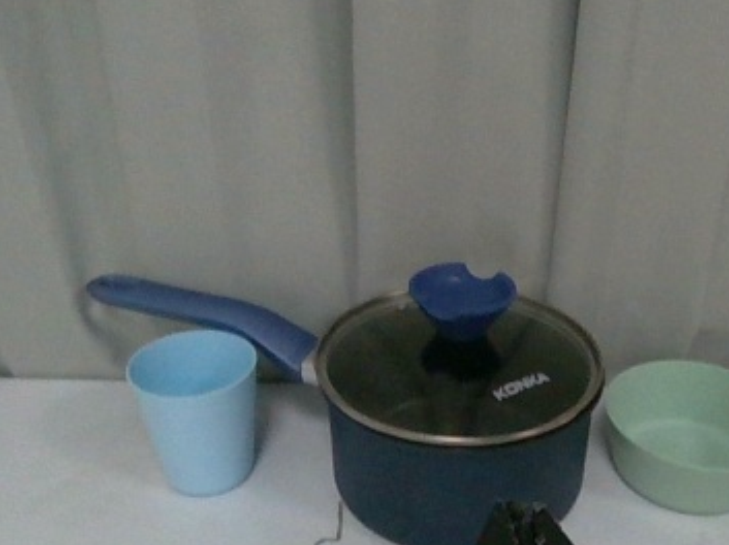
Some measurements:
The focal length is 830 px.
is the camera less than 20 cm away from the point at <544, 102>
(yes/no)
No.
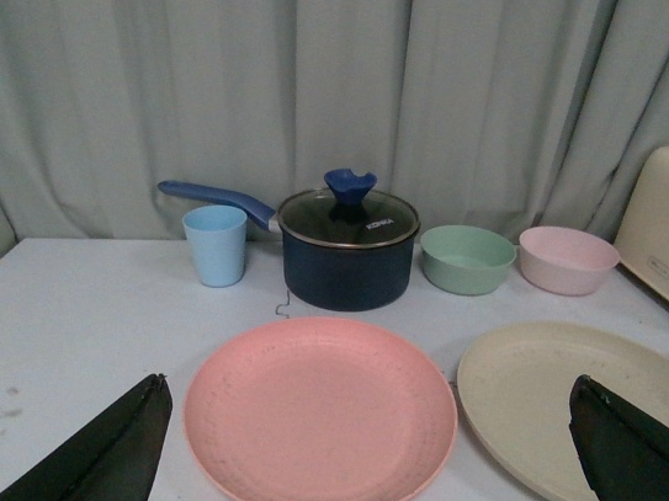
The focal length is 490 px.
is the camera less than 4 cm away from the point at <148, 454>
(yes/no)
No.
